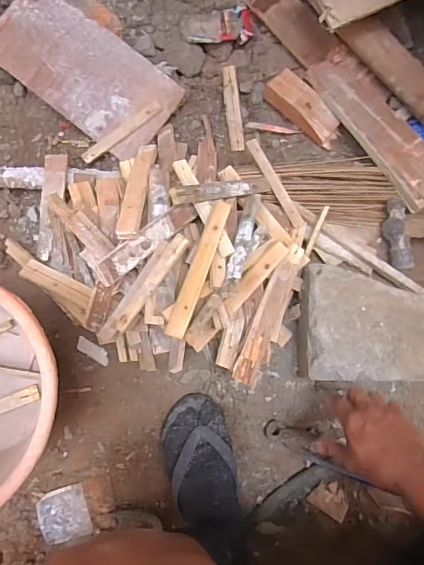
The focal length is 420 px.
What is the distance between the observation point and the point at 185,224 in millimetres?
594

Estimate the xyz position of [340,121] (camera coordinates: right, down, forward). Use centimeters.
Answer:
(22.4, -28.1, 74.2)

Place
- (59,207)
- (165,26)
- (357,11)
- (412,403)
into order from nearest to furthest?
(59,207) < (357,11) < (412,403) < (165,26)

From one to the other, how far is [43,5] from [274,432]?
80.0 centimetres

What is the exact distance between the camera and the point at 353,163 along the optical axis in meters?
0.76

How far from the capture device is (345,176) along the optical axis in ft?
2.36

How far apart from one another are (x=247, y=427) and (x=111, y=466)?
220 mm

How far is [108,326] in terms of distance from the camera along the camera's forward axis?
22.84 inches

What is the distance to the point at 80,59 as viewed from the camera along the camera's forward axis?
2.357 ft

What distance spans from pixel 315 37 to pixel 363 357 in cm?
57.3

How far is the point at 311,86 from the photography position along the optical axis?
755 mm

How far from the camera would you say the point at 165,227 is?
1.852ft

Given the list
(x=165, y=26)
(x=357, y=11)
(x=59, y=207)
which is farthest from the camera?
(x=165, y=26)

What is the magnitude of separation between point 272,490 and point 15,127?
76.1 cm

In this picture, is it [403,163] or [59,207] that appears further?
[403,163]

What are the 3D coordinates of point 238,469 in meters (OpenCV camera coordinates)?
(0.042, 0.296, 0.671)

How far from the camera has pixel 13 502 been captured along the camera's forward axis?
64.3 cm

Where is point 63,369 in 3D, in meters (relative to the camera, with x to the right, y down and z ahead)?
(-0.228, 0.134, 0.652)

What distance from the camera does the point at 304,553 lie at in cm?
66.6

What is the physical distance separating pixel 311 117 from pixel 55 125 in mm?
452

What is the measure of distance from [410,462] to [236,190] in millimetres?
412

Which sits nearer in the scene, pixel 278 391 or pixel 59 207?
pixel 59 207

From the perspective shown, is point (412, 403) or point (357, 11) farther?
point (412, 403)
